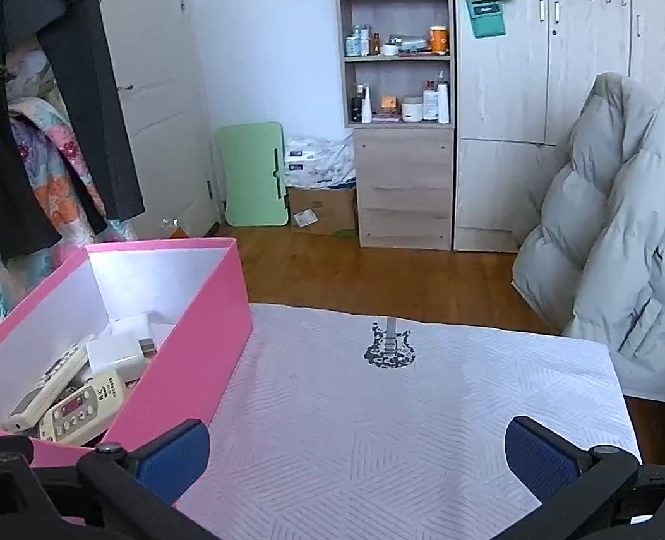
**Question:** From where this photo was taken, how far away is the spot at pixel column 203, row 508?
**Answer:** 312 millimetres

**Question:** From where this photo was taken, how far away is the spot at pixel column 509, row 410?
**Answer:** 380 millimetres

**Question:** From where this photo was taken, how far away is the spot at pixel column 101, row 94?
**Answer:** 948 millimetres

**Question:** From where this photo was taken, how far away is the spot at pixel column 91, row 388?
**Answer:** 369 millimetres

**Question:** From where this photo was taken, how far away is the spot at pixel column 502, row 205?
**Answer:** 2021 millimetres

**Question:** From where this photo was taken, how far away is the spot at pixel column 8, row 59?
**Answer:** 846 millimetres

